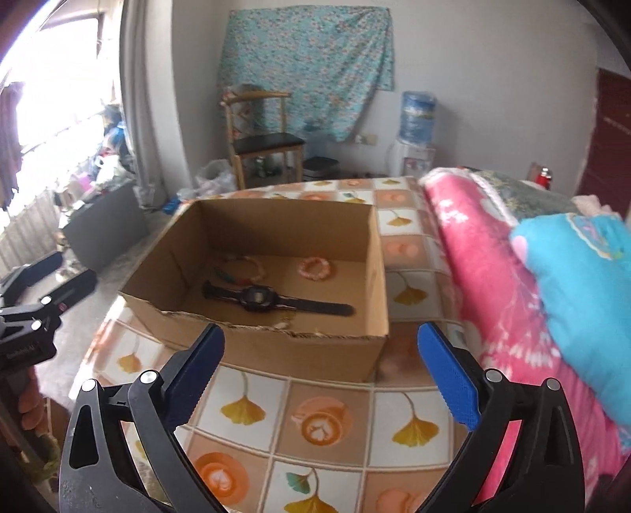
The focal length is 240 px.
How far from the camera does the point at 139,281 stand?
9.32 inches

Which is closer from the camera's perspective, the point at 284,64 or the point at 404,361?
the point at 404,361

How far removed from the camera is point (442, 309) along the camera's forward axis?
0.31m

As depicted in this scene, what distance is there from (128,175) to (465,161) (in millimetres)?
2578

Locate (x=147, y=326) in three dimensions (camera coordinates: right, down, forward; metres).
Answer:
(-0.226, 0.086, 0.244)

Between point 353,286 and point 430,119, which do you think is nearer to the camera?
point 353,286

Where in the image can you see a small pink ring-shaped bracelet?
(316, 268)

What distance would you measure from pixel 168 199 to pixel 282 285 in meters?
1.71

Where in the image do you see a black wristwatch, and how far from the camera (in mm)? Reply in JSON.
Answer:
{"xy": [260, 298], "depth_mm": 323}

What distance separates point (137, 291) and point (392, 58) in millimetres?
1882

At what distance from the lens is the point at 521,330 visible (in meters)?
0.25

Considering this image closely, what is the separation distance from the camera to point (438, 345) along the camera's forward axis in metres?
0.08

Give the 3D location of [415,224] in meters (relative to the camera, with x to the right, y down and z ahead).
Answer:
(0.186, -0.070, 0.458)

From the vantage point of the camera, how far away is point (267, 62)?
4.309 feet

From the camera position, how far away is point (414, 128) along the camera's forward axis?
1.37 meters

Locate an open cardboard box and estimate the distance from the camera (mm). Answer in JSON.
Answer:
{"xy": [300, 349], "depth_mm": 201}

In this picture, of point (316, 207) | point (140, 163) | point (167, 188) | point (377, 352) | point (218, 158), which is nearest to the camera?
point (377, 352)

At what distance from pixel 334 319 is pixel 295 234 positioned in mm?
146

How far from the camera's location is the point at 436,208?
1.800 feet

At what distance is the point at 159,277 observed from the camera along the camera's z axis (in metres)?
0.28
